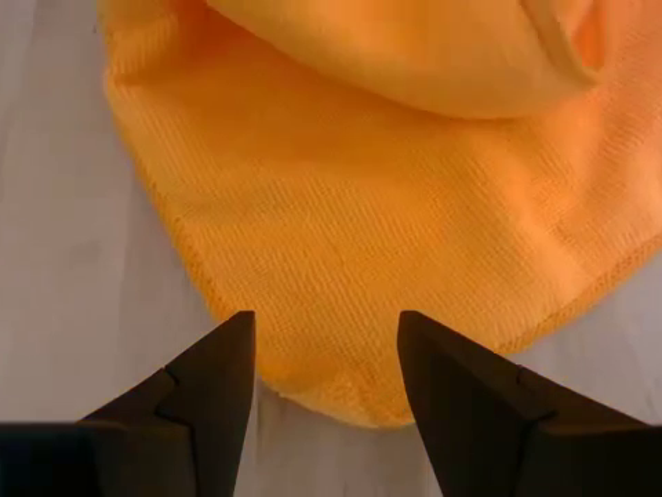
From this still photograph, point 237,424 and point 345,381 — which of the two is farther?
point 345,381

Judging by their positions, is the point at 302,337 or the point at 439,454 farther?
the point at 302,337

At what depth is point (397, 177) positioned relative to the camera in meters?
0.147

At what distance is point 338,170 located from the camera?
146mm

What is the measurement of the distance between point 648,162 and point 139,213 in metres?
0.166

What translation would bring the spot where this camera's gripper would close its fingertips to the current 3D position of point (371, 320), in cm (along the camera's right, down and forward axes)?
(1.1, 0.2, 2.5)

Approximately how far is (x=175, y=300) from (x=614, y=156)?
0.485ft

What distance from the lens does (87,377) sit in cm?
13.4

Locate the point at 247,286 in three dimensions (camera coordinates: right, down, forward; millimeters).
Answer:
(-26, 12, 137)

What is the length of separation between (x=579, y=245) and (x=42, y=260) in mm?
173

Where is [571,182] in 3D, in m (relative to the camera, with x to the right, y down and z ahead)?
(0.075, -0.021, 0.148)

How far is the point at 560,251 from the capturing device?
0.142 metres

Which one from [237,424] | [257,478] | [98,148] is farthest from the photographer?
[98,148]

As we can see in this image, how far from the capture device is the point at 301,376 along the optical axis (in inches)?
5.17

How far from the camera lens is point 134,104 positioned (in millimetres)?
146

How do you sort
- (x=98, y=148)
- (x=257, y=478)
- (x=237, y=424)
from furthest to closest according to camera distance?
(x=98, y=148)
(x=257, y=478)
(x=237, y=424)

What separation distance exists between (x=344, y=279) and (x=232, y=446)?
6.7 cm

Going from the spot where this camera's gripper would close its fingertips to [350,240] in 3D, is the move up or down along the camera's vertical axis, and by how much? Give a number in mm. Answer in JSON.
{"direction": "up", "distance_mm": 22}

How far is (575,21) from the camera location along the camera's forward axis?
0.152 meters

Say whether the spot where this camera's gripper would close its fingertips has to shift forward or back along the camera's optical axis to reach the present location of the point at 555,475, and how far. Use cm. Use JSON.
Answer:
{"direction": "back", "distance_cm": 5.2}

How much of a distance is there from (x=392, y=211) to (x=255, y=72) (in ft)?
0.220

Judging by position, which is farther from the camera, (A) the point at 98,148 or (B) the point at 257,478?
(A) the point at 98,148

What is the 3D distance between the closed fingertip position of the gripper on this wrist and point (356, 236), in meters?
0.039

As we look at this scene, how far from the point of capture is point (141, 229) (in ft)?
0.480

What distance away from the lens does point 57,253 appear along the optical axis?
0.142 meters

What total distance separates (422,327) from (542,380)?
0.091 feet

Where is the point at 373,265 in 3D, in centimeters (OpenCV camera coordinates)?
(1.2, 0.5, 13.9)
